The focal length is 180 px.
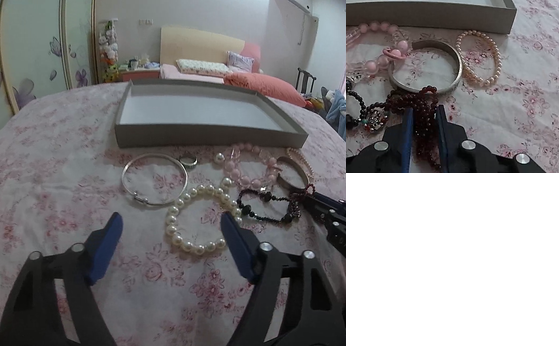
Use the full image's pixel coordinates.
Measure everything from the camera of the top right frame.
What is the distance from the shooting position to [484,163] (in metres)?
0.068

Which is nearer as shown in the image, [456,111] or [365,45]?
[456,111]

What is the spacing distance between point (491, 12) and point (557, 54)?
0.100m

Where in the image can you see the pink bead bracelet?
(367, 51)

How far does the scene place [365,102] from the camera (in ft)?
0.427

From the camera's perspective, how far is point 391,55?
5.73 inches

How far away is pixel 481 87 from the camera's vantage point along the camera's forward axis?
151mm

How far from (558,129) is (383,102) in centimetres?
14.8

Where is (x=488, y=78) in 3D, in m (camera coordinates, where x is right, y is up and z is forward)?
(0.032, 0.006, 0.154)

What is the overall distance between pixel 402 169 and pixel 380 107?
73 mm

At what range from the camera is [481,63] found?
0.550 feet

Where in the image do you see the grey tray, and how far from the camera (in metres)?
[402, 14], 0.174 metres

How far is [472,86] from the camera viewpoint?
151mm

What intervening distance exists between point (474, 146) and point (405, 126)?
40 millimetres

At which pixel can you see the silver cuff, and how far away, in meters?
[428,68], 0.158 meters

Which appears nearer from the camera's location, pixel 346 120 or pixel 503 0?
pixel 346 120

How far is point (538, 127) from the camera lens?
13.2cm

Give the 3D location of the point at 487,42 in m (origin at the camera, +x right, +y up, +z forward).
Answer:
(0.039, 0.047, 0.187)

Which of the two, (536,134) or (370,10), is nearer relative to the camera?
(536,134)

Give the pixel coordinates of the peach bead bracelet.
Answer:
[478, 56]

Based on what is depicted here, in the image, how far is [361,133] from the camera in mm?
115
